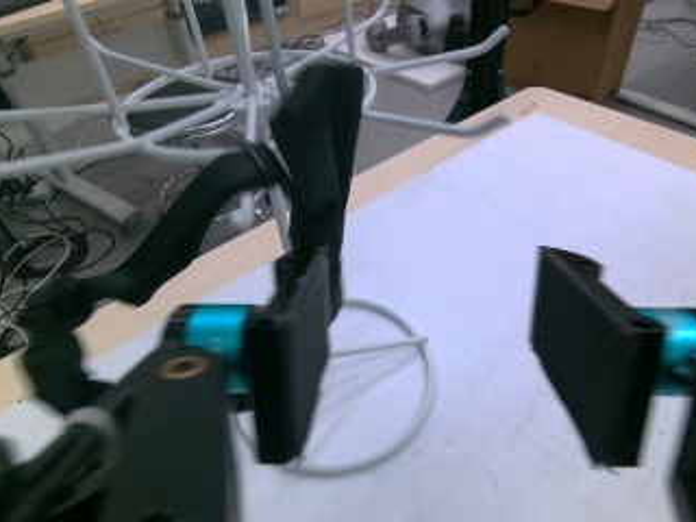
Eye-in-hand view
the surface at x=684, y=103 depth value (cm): 183
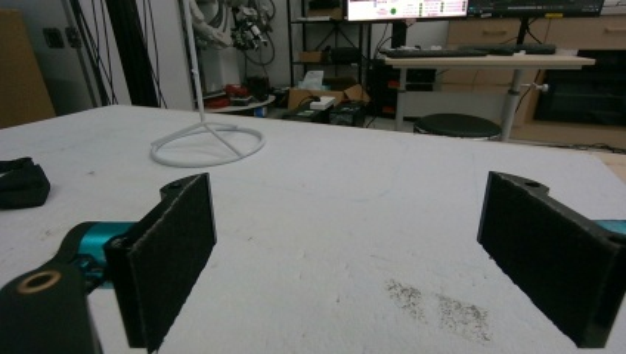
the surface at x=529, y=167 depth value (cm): 32
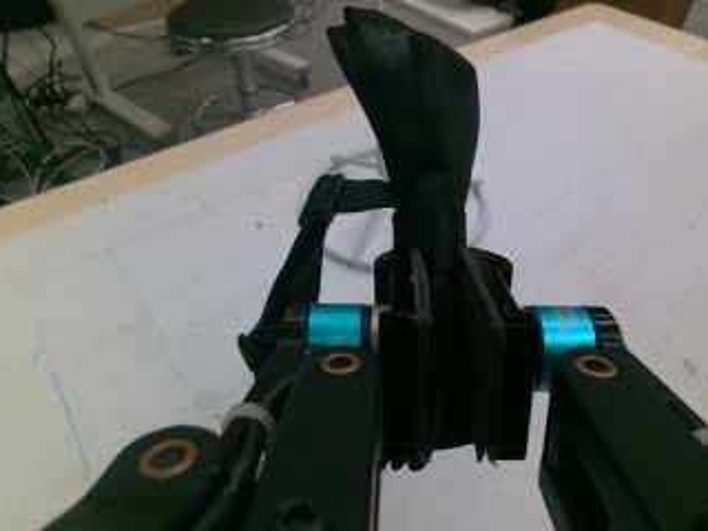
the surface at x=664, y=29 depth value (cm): 60
